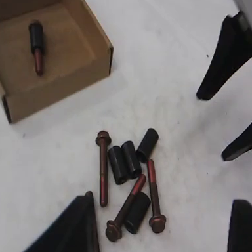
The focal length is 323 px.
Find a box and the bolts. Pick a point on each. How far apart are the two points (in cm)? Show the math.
Box: at (61, 81), depth ≈ 32.9 cm
Bolts: at (103, 169), depth ≈ 32.5 cm
Gap across the image ≈ 9.9 cm
Depth gap = 32.9 − 32.5 = 0.4 cm
Straight-line distance = √(gap across the image² + depth gap²) = √(9.9² + 0.4²) = 9.9 cm
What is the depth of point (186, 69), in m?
0.41
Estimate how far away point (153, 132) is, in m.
0.35
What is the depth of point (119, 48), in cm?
41.1
